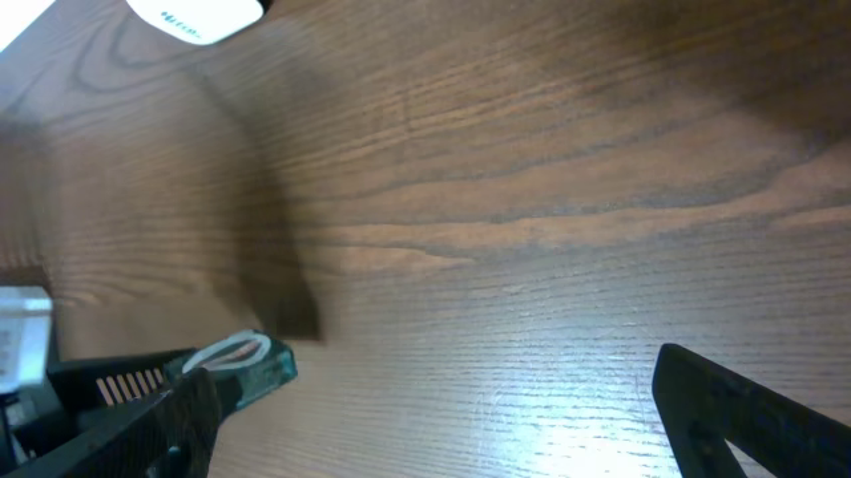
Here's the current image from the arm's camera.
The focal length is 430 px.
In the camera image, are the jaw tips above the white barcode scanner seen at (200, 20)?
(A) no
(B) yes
A
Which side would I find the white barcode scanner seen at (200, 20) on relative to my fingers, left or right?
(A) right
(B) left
B
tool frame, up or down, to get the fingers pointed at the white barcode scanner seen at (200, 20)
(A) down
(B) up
B
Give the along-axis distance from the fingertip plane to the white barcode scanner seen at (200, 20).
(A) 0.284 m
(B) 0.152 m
A
